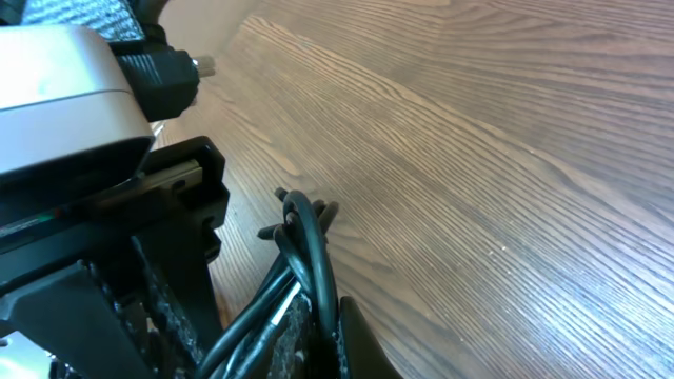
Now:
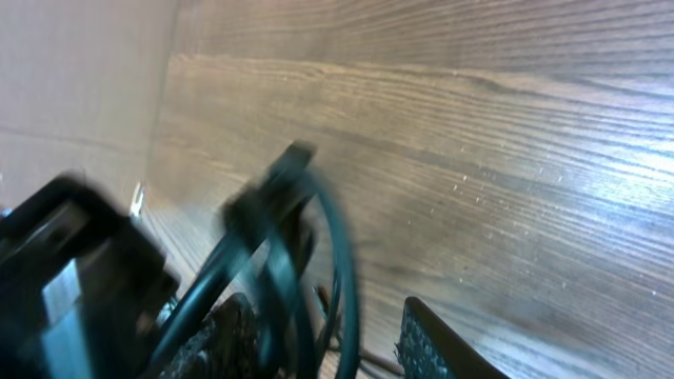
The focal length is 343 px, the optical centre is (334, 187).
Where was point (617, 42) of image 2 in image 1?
out of view
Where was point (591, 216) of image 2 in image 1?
[616, 334]
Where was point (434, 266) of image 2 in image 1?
[439, 316]
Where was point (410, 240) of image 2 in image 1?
[425, 282]
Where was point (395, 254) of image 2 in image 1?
[404, 288]
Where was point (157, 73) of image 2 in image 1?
[230, 23]
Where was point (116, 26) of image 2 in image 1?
out of view
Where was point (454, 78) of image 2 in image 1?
[529, 155]
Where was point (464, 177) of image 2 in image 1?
[503, 247]
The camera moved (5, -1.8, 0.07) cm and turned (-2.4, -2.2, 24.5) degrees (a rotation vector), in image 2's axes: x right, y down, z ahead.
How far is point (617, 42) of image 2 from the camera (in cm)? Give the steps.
Match in image 1: out of view, so can't triangulate
Depth ≈ 21.1 cm
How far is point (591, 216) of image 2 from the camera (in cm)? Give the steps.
Match in image 1: (616, 334)
Lens distortion: small
Without the rotation = (616, 334) rotated by (2.4, 2.2, -24.5) degrees = (670, 187)
Disparity in x = 670 - 591 = 79 px
Pixels from centre = 670 - 334 = 336 px
Depth = (focal length × move right - pixels from centre × move ahead) / disparity = (343 × 5 - 336 × 0.07) / 79 = (1715 - 23.52) / 79 = 1691.48 / 79 = 21.4 cm
